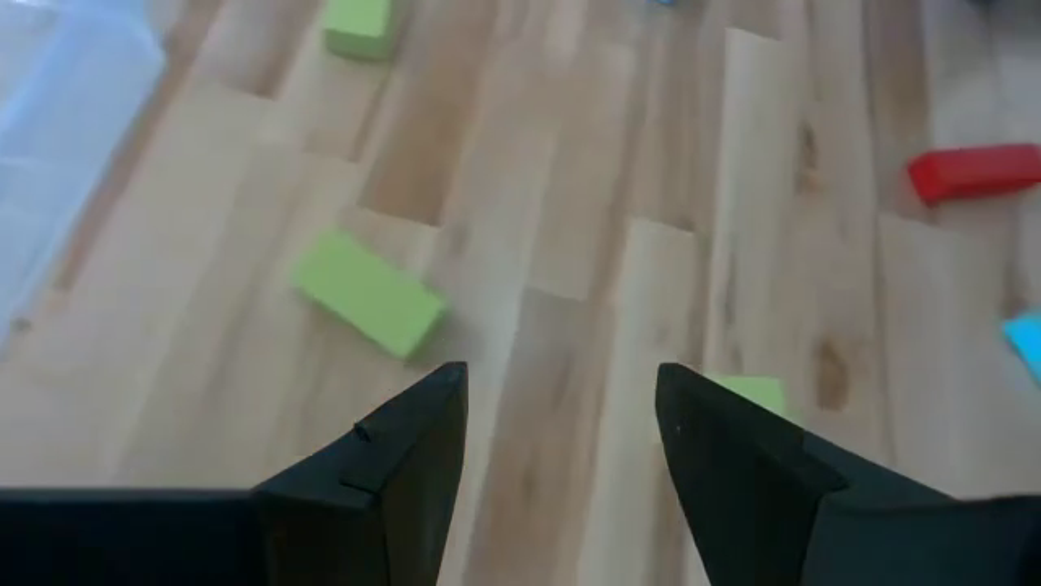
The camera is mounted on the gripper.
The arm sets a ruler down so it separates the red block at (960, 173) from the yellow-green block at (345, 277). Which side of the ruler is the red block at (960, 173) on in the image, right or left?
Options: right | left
right
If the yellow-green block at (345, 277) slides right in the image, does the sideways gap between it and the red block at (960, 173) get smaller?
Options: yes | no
yes
